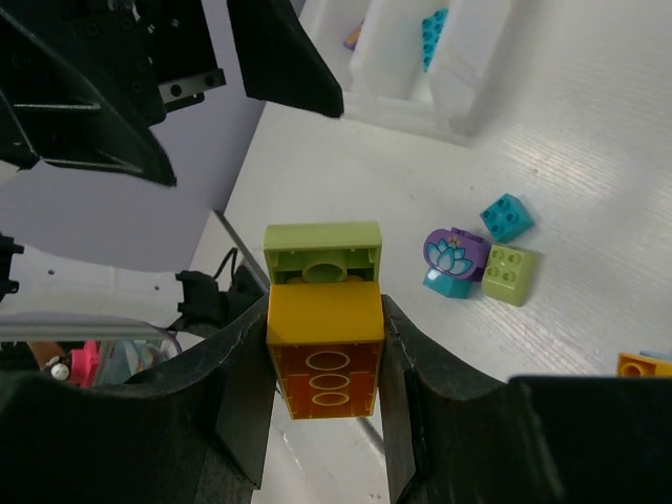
range to the surface at <370, 149>: 53.1 centimeters
range to the surface at <168, 376>: 7.4 centimeters
range to the surface at <214, 401>: 7.0 centimeters
range to the surface at <235, 459>: 8.2 centimeters
